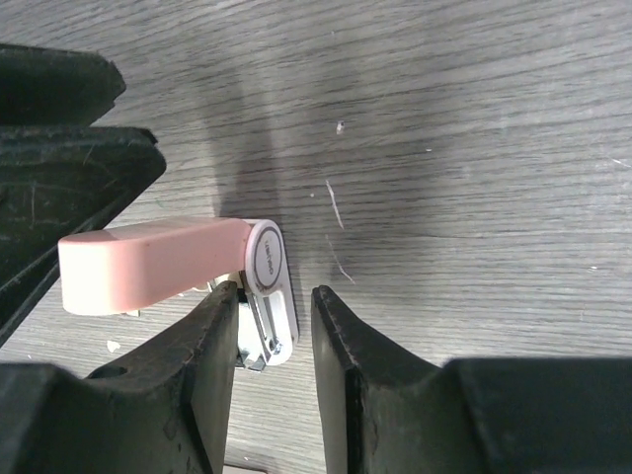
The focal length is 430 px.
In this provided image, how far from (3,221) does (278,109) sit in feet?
0.264

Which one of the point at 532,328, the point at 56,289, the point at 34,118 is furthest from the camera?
the point at 56,289

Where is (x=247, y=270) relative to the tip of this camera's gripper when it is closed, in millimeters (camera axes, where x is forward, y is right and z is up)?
(-13, -7, 9)

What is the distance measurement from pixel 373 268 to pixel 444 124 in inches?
2.02

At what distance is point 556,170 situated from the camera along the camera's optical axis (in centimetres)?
11.6

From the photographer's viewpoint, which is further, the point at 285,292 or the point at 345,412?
the point at 285,292

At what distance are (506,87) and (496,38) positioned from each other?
0.48 inches

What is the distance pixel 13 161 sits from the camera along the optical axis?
82 mm

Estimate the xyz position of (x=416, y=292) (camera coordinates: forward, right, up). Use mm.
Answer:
(145, 33, -19)

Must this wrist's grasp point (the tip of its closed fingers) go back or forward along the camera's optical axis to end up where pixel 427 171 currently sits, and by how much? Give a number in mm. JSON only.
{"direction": "back", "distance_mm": 22}

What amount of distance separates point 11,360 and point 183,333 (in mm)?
255

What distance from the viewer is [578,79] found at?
106 mm

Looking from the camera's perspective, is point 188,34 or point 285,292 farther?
point 285,292

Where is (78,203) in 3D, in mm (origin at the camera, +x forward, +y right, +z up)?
(98, -57, 8)

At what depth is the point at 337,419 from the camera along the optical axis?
0.077 metres

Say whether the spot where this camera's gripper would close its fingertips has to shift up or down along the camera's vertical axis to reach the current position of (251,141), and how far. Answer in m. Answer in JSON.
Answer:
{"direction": "up", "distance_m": 0.051}

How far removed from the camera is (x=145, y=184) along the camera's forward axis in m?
0.107

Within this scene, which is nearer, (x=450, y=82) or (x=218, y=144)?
(x=450, y=82)

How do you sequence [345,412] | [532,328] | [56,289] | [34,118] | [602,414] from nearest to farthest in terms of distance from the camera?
1. [602,414]
2. [345,412]
3. [34,118]
4. [532,328]
5. [56,289]

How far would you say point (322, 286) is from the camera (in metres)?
0.138

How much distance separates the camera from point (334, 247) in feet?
0.484

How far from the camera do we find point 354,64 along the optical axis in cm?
12.0

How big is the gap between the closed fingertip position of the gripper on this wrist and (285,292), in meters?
0.009

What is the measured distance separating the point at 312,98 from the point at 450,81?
0.038 m

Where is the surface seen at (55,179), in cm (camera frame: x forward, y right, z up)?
(9.1, -5.8, 1.3)

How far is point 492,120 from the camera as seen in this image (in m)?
0.115

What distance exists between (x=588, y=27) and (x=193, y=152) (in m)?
0.116
